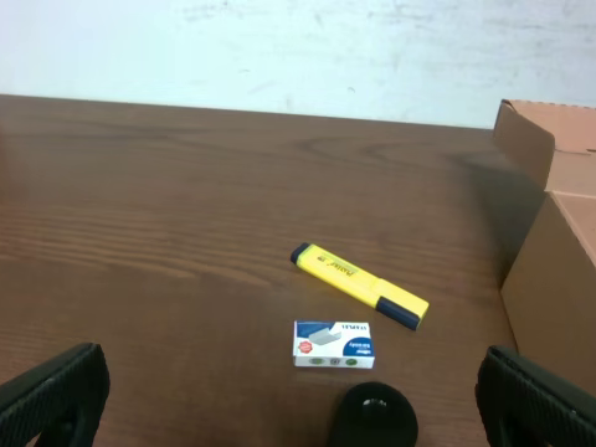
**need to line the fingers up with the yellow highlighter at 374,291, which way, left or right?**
Confirmed: right.

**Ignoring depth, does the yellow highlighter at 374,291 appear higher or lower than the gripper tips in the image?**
In the image, the yellow highlighter at 374,291 appears higher than the gripper tips.

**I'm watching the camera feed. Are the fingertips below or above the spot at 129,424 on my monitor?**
In the photo, the fingertips are above the spot at 129,424.

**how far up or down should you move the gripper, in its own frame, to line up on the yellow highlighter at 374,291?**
It's 11.0 cm down in the gripper's frame.

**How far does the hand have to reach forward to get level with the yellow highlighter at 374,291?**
The yellow highlighter at 374,291 is 18.5 cm ahead.

